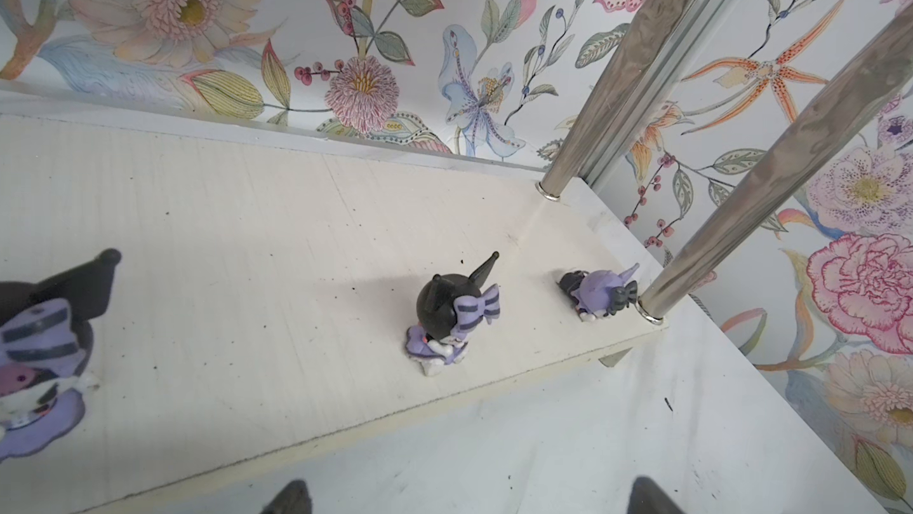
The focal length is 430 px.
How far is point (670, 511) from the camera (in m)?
0.08
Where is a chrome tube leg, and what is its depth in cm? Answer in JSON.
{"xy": [878, 72], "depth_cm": 26.0}
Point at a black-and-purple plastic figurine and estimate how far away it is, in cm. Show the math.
Position in the image: (454, 305)
Endpoints: (427, 284), (476, 326)
Size in pixels = sqrt((476 - 427)^2 + (326 - 284)^2) = 65 px
True size ≈ 2.9 cm
Depth = focal length * true size / size in pixels = 430 * 2.9 / 65 = 19.2 cm
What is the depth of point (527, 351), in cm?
27.4
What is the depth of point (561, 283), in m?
0.34
